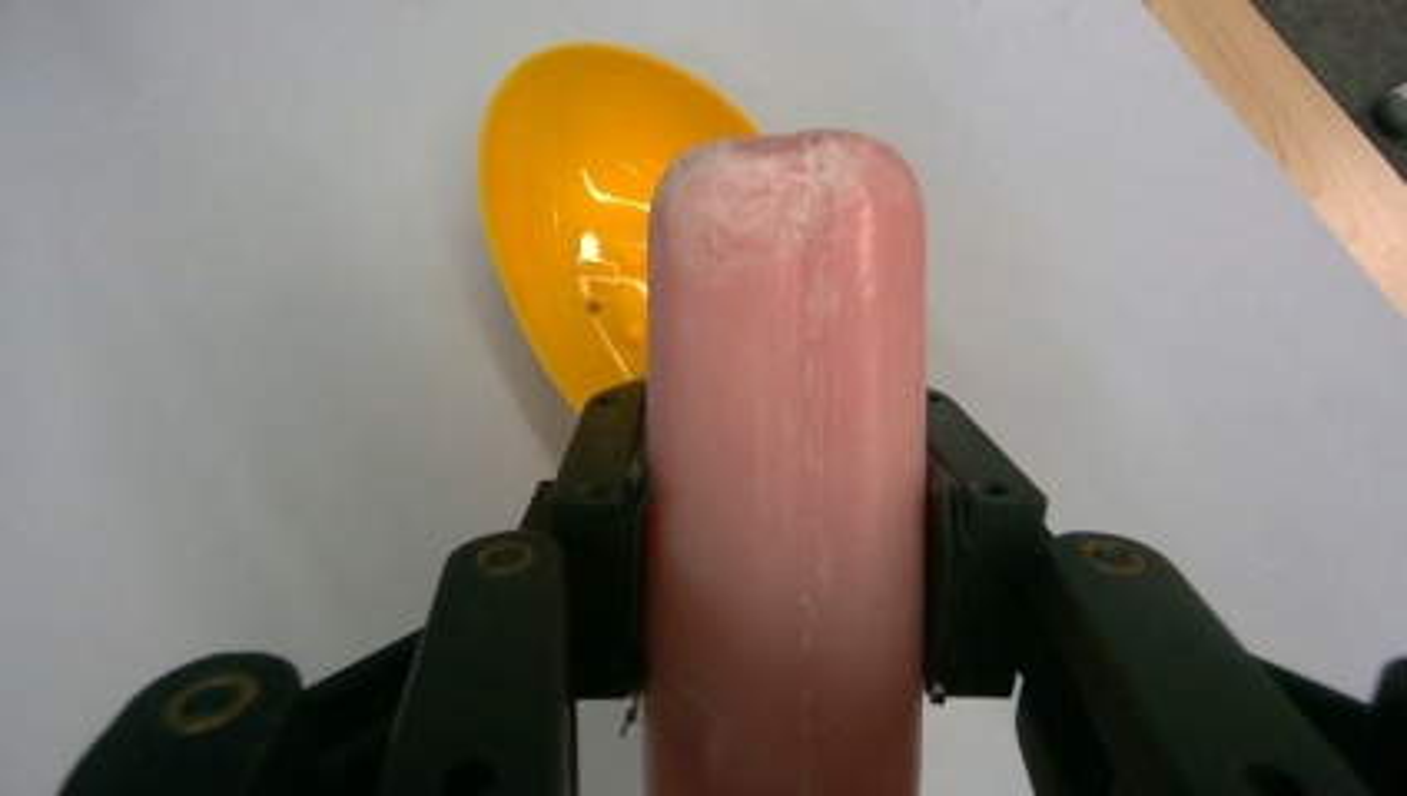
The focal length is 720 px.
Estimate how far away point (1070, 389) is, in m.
0.22
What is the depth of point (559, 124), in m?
0.18
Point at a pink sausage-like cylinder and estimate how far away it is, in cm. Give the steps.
Pixel: (784, 442)
Edge pixels: (647, 463), (923, 466)
Span in the image = sqrt((923 - 647)^2 + (466 - 463)^2) = 276 px
True span ≈ 2.9 cm
Depth = focal length * true span / span in the image = 720 * 2.9 / 276 = 7.6 cm
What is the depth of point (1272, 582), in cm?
21.3
